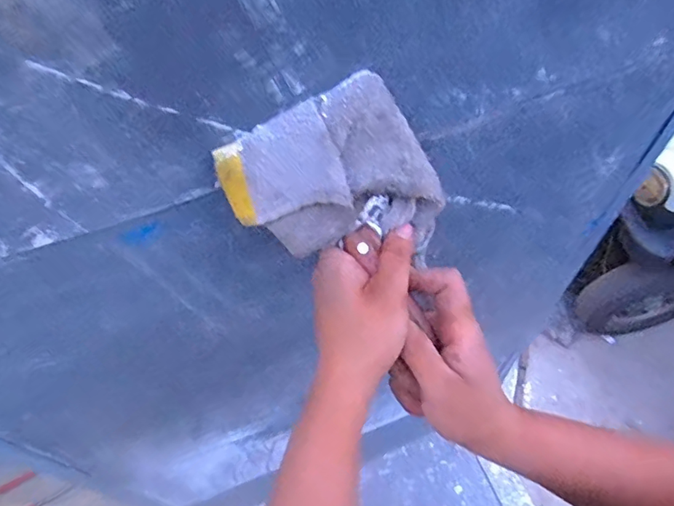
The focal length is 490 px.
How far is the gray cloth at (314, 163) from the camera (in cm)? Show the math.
Edges: (234, 216), (408, 123)
Real span: about 13.5 cm
Span in the image = sqrt((408 - 234)^2 + (216 - 123)^2) = 197 px
Depth = focal length * real span / span in the image = 490 * 13.5 / 197 = 33.6 cm
